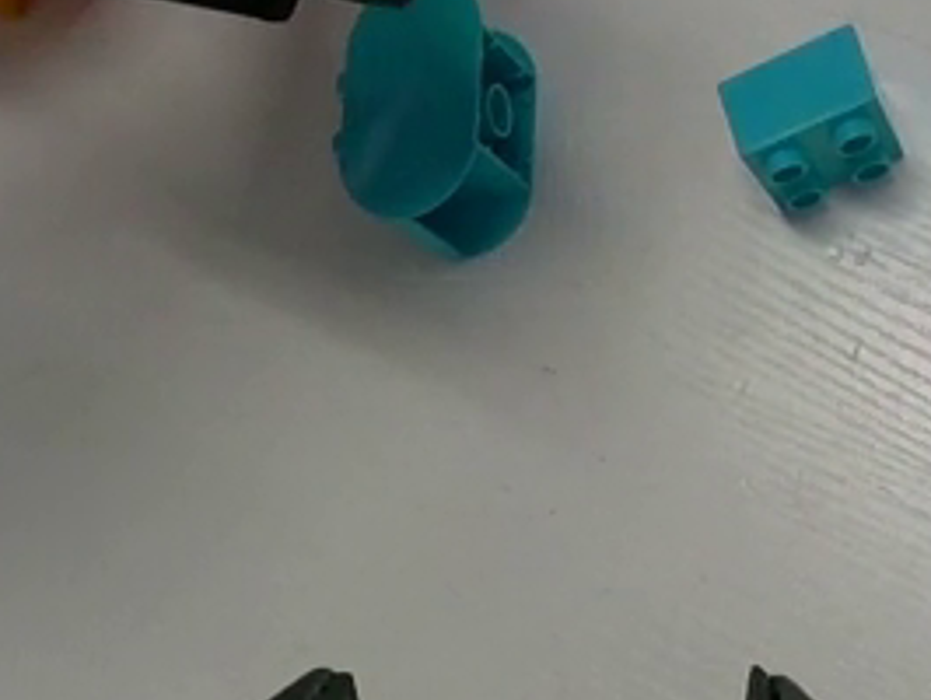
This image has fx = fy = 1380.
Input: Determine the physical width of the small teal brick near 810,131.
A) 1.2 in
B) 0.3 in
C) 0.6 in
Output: A) 1.2 in
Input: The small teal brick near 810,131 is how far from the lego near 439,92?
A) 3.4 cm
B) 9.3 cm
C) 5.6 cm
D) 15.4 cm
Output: B) 9.3 cm
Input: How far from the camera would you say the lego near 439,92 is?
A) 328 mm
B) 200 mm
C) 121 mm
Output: A) 328 mm
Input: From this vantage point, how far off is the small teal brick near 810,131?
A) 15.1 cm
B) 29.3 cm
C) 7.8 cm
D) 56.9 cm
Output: B) 29.3 cm
